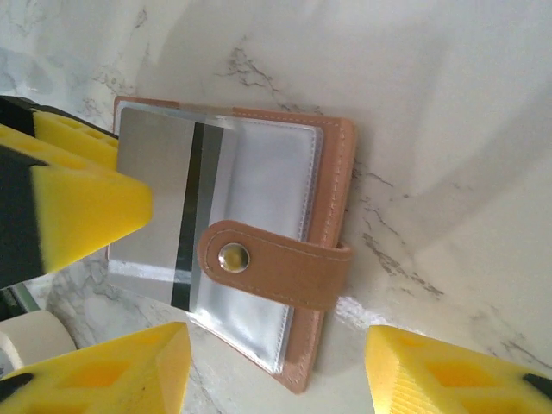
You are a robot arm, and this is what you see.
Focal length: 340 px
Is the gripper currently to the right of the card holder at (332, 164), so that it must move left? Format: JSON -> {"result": false}
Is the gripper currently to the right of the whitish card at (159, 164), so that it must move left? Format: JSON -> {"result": true}
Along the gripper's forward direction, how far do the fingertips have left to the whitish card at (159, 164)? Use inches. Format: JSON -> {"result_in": 2.4}
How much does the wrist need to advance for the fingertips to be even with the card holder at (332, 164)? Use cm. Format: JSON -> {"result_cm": 3.9}
